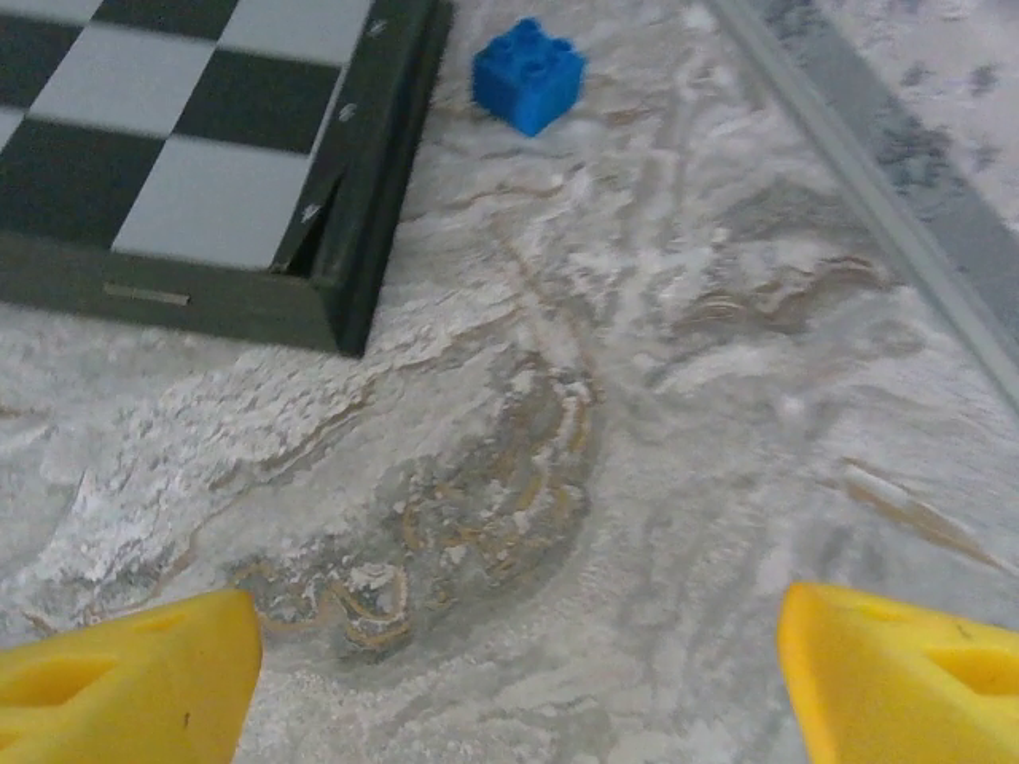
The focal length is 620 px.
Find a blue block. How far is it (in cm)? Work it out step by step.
Position in the image: (529, 72)
Edge pixels: (486, 48), (573, 104)
Size in the image = √((573 − 486)² + (104 − 48)²) = 103 px
True size ≈ 4.0 cm
Depth = focal length × true size ÷ size in the image = 620 × 4.0 ÷ 103 = 24.1 cm
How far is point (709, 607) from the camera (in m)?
0.17
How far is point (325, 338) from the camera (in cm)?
18.2
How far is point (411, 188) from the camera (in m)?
0.22
